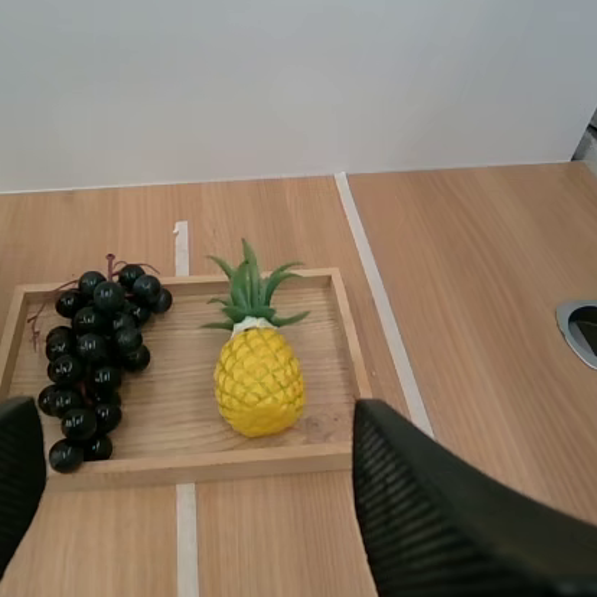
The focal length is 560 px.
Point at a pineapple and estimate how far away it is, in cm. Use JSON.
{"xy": [258, 369], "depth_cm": 34.2}
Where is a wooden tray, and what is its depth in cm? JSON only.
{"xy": [172, 439], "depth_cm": 37.1}
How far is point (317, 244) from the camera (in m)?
0.509
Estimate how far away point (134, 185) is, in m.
0.565
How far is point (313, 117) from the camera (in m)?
0.529
